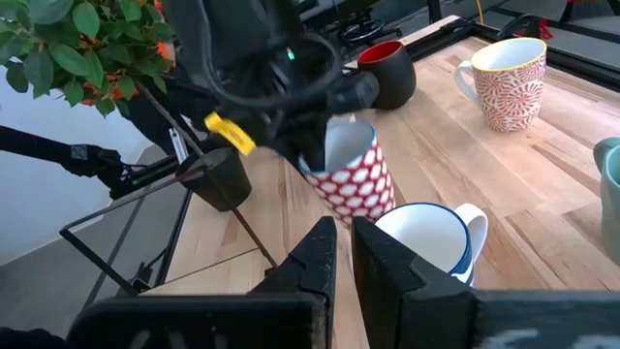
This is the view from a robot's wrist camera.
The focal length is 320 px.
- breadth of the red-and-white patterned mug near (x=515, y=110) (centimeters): 12
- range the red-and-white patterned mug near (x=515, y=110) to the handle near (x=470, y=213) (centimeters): 24
